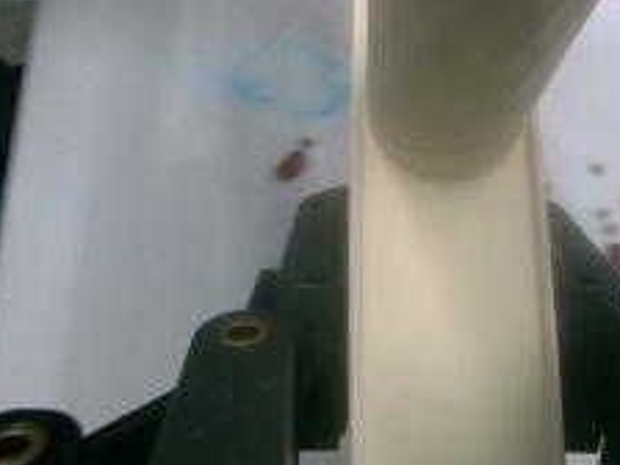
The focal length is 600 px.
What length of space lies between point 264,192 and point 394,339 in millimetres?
156

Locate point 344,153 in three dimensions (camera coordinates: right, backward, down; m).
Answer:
(0.014, -0.239, -0.031)

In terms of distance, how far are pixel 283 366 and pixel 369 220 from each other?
1.11 inches

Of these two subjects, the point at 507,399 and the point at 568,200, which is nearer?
the point at 507,399

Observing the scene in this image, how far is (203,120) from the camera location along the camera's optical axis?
0.801 ft

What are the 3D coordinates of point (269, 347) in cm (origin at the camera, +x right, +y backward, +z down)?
(-0.4, -7.0, 1.3)

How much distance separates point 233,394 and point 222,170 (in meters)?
0.176

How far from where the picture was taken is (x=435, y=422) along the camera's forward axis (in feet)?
0.236

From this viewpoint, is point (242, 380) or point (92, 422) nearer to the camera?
point (242, 380)

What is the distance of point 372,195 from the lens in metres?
0.088

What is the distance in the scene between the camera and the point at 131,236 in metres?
0.215

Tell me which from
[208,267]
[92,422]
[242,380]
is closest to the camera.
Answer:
[242,380]

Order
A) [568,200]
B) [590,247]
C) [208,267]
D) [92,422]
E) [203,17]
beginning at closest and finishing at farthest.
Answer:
[590,247] < [92,422] < [208,267] < [568,200] < [203,17]

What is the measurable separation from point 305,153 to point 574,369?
0.174 metres

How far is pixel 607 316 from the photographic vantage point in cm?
7.6

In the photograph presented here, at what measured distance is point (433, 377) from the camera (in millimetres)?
74

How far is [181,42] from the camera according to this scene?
26.6 centimetres

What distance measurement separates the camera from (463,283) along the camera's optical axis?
3.15 inches

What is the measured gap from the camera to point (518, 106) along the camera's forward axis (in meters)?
0.080

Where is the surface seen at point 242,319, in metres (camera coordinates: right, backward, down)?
(-0.008, -0.075, 0.011)

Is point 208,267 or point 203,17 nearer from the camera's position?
point 208,267

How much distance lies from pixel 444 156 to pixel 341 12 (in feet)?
0.715

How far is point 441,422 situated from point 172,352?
0.136 metres
